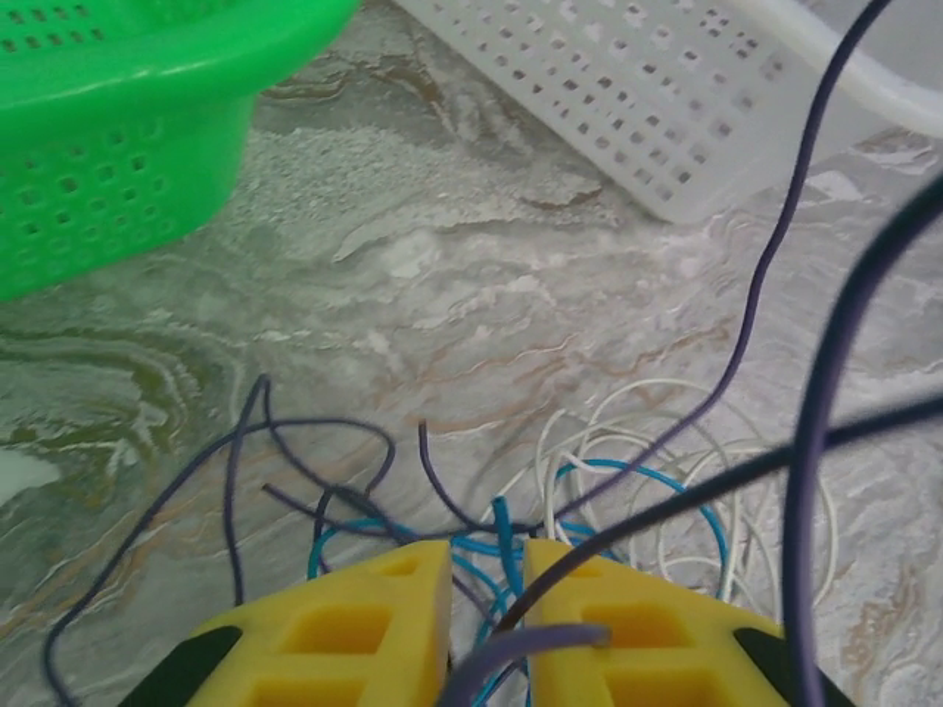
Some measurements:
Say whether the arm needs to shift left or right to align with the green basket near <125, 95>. left
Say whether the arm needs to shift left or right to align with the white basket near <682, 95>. right
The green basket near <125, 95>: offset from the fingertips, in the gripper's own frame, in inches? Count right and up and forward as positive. (-2.2, 2.7, 1.1)
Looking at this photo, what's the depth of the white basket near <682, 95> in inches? 6.9
